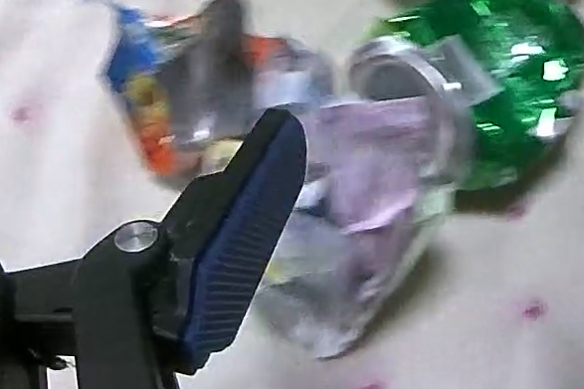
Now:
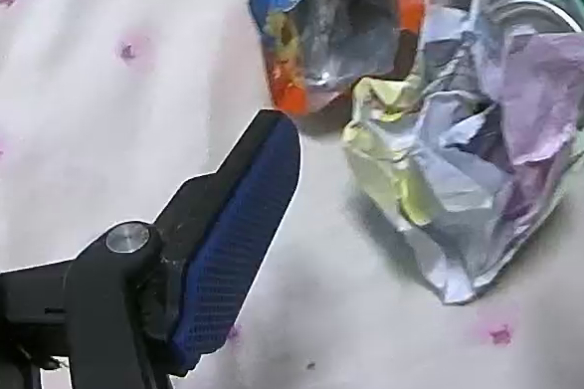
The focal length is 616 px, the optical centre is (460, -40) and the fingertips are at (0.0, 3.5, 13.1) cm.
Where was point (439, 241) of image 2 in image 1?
[304, 298]
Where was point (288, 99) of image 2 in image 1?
[157, 158]
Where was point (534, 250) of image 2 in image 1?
[411, 301]
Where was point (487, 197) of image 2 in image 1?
[333, 261]
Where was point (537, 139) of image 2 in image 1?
[369, 208]
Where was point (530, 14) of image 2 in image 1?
[390, 68]
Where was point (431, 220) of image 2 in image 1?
[291, 279]
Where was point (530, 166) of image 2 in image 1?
[366, 234]
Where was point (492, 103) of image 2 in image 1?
[329, 169]
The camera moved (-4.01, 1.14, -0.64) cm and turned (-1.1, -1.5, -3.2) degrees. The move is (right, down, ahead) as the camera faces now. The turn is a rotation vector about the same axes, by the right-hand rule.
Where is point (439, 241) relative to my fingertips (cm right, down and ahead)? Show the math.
In image 1: (304, 298)
Lens distortion: too large to triangulate
Depth by eye ≈ 15.0 cm
Right of the camera ≈ -0.6 cm
Down from the camera ≈ 7.4 cm
From the fingertips = (right, down, depth) - fingertips = (-0.6, 7.4, 15.0) - (0.0, 3.5, 13.1) = (-0.6, 3.9, 1.9) cm
Is that point where the fingertips would close? no
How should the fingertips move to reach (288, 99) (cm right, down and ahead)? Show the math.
In image 1: (157, 158)
Lens distortion: too large to triangulate
Depth by eye ≈ 17.6 cm
Right of the camera ≈ -5.2 cm
Down from the camera ≈ 4.2 cm
From the fingertips = (right, down, depth) - fingertips = (-5.2, 4.2, 17.6) - (0.0, 3.5, 13.1) = (-5.2, 0.7, 4.5) cm
Is that point where the fingertips would close? no
